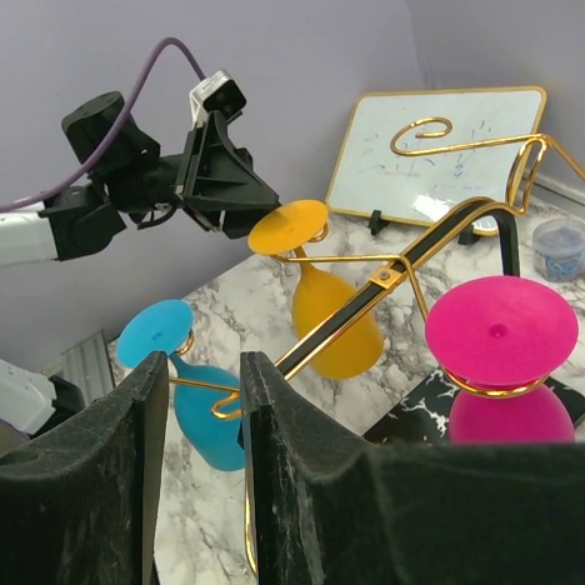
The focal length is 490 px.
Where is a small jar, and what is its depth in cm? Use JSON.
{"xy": [563, 238], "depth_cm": 58.7}
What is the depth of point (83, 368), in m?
0.896
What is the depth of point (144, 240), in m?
0.874
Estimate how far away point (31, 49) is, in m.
0.662
